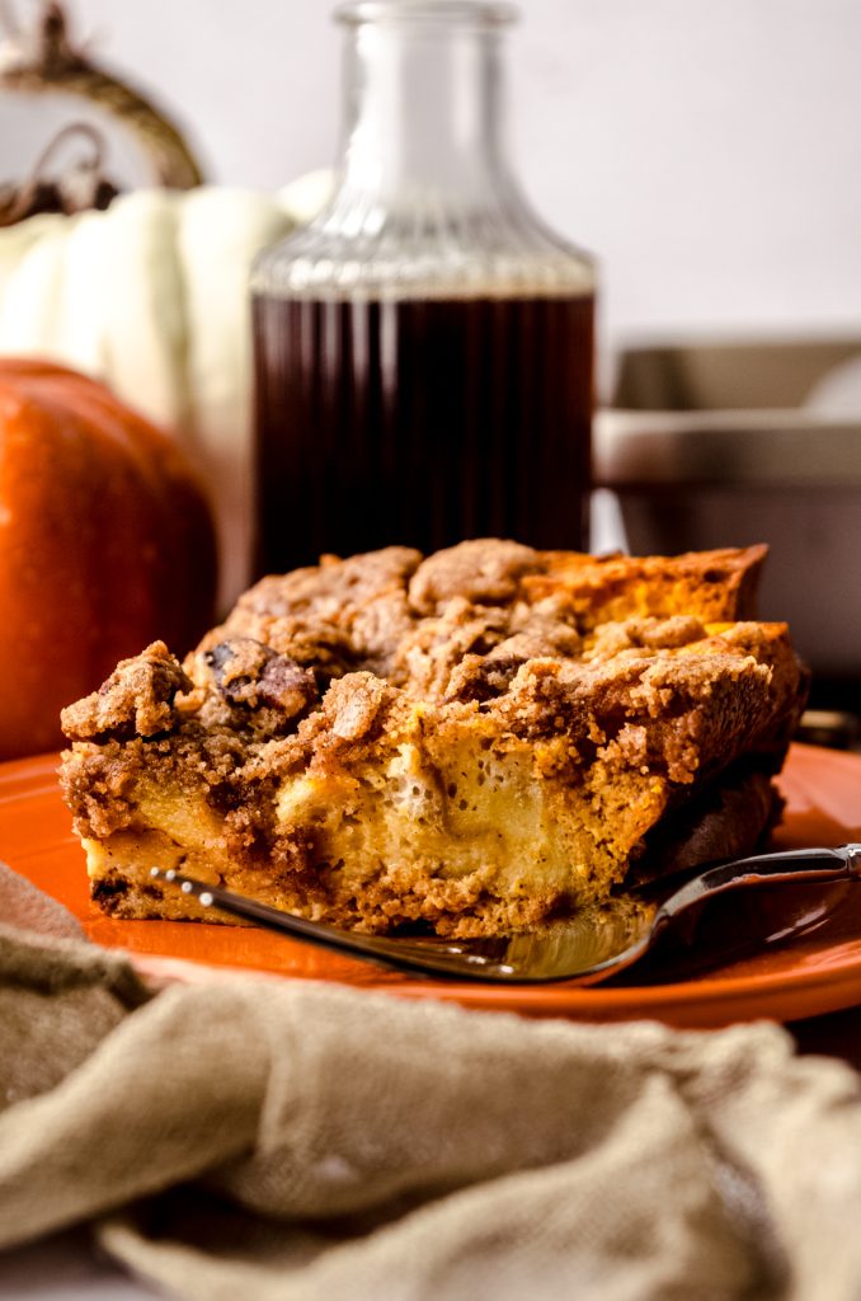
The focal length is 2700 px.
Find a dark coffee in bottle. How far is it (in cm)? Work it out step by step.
Pixel: (420, 422)
Edge pixels: (259, 440), (589, 403)
Apparent size = √((589 − 259)² + (440 − 403)²) = 332 px
Physical size ≈ 7.5 cm
Distance = focal length × physical size ÷ apparent size = 2700 × 7.5 ÷ 332 = 61.0 cm
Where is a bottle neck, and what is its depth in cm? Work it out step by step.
Pixel: (423, 116)
Edge pixels: (418, 19), (428, 210)
Apparent size = √((428 − 418)² + (210 − 19)²) = 191 px
Physical size ≈ 4.4 cm
Distance = focal length × physical size ÷ apparent size = 2700 × 4.4 ÷ 191 = 62.2 cm
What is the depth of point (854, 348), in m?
0.73
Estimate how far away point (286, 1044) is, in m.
0.38
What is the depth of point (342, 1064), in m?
0.38
